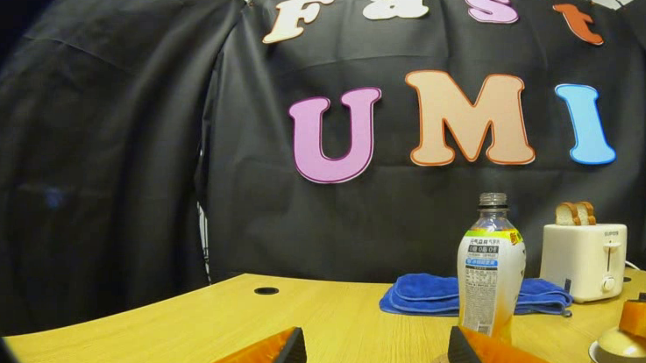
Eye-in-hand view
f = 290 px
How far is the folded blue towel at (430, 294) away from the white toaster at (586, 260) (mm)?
299 mm

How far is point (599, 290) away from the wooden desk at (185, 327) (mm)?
689 mm

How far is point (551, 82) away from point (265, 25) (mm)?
1097 mm

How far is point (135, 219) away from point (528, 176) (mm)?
1044 mm

